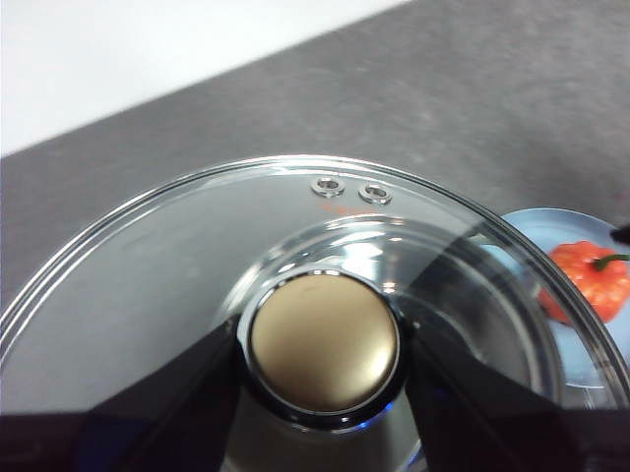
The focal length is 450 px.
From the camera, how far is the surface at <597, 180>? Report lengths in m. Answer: approximately 0.557 m
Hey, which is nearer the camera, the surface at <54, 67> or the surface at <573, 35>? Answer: the surface at <54, 67>
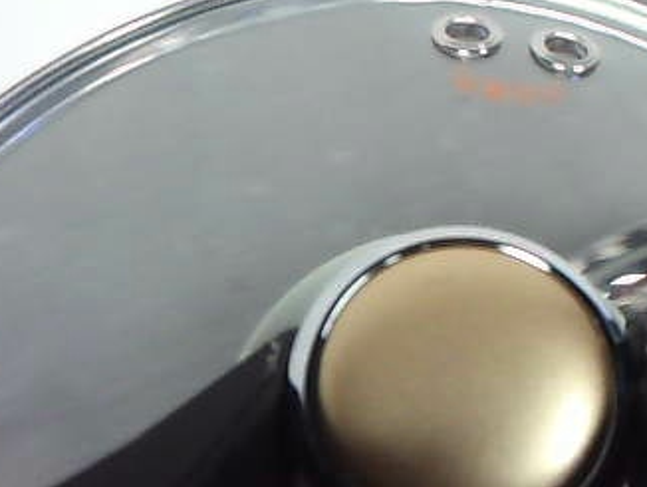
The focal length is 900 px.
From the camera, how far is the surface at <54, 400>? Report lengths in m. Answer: approximately 0.581 m
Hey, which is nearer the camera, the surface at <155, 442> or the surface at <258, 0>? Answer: the surface at <155, 442>
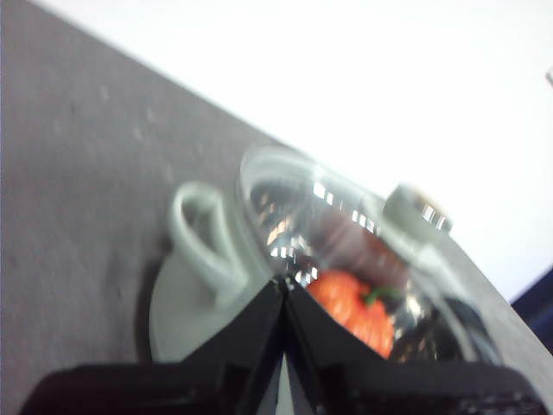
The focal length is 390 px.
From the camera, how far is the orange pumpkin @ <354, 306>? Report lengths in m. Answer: approximately 0.296 m
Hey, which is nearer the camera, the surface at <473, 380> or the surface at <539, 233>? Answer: the surface at <473, 380>
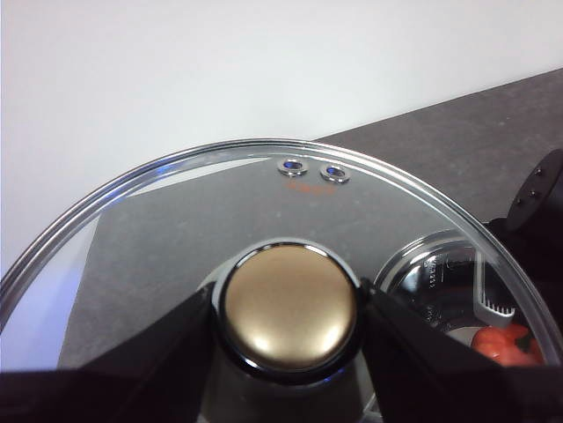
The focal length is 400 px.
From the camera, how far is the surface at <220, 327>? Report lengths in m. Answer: approximately 0.108 m
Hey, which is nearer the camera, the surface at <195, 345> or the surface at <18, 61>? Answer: the surface at <195, 345>
